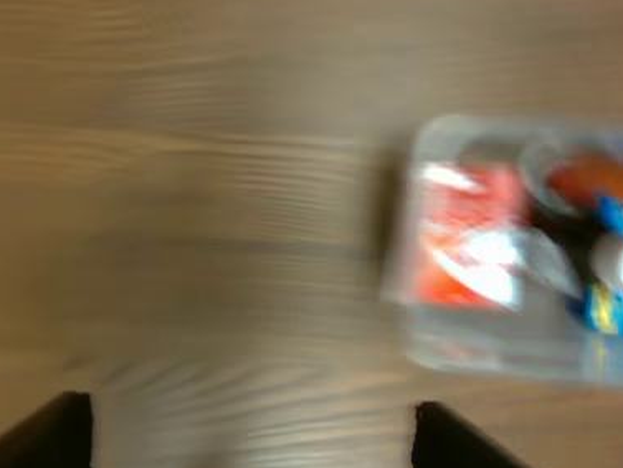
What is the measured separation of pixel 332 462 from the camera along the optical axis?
39.6 centimetres

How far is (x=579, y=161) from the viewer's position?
14.06 inches

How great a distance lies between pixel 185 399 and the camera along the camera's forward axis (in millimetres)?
380

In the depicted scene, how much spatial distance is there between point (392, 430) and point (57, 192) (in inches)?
11.44

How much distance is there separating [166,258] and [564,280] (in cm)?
26.1

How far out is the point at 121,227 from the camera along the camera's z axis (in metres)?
0.357

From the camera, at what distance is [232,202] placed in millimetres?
361

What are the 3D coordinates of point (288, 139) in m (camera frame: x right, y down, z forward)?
(-0.016, -0.062, 0.357)

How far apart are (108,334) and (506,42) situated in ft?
1.090

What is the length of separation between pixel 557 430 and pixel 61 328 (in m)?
0.362

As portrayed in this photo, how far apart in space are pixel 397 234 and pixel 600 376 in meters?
0.178

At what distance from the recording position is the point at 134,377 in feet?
1.228

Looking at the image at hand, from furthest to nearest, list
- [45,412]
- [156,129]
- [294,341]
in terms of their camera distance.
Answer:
[294,341] → [156,129] → [45,412]

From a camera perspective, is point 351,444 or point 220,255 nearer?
point 220,255

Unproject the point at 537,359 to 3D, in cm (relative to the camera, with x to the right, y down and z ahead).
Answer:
(15.7, 8.8, 39.5)

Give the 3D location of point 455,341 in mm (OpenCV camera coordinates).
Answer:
(99, 75, 388)

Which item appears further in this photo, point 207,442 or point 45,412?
point 207,442

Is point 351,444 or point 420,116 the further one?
point 351,444

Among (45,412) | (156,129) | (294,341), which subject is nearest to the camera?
(45,412)

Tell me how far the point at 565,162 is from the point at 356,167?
131 millimetres

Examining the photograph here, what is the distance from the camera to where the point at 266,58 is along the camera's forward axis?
13.70 inches

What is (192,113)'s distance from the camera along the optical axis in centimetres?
35.0

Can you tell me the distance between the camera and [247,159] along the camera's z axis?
1.172 ft
